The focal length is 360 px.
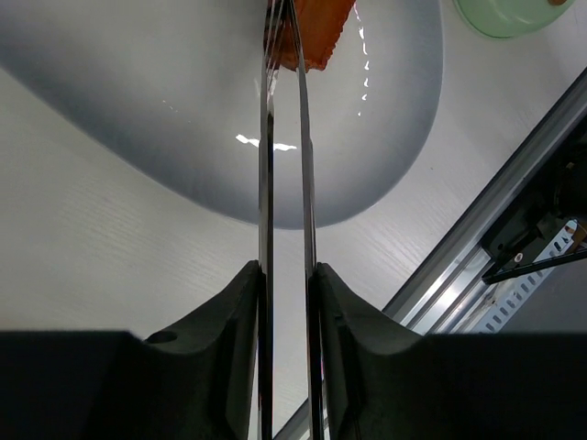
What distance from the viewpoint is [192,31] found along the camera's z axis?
0.185 metres

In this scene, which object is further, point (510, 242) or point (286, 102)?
point (510, 242)

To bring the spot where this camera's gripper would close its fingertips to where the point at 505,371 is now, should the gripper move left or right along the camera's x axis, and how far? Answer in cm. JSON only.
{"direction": "right", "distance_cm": 2.1}

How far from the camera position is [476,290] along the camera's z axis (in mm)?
350

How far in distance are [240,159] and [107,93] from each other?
7.7cm

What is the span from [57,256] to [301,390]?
22.4 cm

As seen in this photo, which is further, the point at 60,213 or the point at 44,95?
the point at 60,213

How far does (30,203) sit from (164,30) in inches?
4.65

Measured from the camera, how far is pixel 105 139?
167 mm

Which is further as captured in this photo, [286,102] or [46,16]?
[286,102]

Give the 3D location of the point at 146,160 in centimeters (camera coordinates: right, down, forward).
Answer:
(-7.5, -3.2, 18.0)

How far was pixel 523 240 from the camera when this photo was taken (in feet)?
1.092

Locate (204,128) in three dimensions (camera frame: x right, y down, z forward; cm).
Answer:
(-5.1, -5.4, 20.3)

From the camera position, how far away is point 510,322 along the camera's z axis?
1.275 feet

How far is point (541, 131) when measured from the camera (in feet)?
1.006

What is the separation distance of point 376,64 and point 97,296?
0.228 meters

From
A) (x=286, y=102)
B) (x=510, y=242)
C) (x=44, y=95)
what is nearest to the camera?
(x=44, y=95)

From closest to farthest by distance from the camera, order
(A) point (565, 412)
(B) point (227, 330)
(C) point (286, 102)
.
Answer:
(A) point (565, 412) < (B) point (227, 330) < (C) point (286, 102)

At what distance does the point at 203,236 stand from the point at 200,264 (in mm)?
21

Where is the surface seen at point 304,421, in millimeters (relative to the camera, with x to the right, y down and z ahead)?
(9, 187, 335)

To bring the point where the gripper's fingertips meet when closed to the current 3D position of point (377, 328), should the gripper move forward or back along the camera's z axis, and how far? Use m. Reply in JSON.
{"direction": "back", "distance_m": 0.070}

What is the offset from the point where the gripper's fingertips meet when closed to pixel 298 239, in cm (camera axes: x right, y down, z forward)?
(0.5, -0.7, 11.1)

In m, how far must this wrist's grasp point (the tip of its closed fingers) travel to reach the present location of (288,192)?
0.086

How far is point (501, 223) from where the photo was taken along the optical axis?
1.054 feet

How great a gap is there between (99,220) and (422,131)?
0.204 metres

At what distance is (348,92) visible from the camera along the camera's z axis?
0.225 metres

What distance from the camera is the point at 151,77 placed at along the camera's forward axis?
0.608 ft
